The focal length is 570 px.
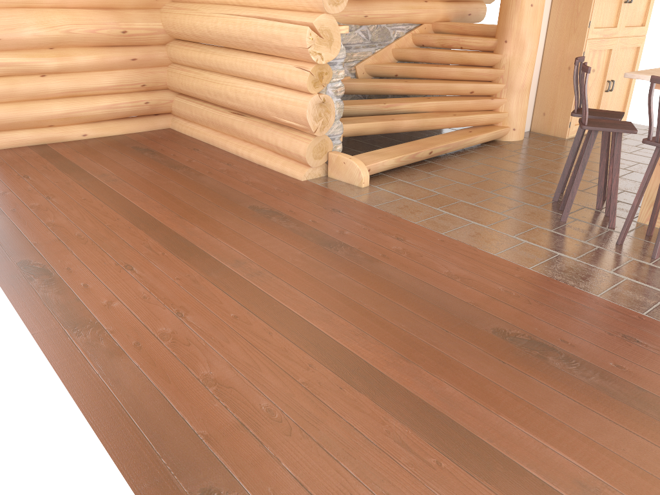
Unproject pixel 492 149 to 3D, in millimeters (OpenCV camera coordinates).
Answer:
(2099, -1273, 7401)

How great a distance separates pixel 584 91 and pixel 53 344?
4.26 metres

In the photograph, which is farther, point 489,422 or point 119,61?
point 119,61

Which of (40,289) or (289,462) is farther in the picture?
(40,289)

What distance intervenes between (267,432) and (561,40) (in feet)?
23.6

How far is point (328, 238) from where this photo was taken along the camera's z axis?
4.61 metres

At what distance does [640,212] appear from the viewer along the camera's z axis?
5.07 m

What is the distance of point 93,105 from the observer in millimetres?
7304

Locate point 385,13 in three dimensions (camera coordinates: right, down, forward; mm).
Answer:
(723, -3065, 7499)

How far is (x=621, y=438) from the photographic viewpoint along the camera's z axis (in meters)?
2.59

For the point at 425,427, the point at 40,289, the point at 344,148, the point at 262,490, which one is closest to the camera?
the point at 262,490

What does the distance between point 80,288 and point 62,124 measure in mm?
4255

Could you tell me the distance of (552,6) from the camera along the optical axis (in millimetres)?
7732

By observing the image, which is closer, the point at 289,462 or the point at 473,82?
the point at 289,462

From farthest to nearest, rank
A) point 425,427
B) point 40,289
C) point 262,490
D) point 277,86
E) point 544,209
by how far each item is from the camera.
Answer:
1. point 277,86
2. point 544,209
3. point 40,289
4. point 425,427
5. point 262,490

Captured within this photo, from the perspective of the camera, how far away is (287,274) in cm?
400

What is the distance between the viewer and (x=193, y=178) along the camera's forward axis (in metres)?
5.98

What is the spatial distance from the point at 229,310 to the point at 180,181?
8.91 feet

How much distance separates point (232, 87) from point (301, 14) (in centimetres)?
144

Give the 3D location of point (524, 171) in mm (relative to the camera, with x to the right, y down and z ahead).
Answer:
(2221, -870, 6511)

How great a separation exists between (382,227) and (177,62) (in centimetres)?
436

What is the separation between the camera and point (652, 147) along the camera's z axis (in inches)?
302

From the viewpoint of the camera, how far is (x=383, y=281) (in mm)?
3936
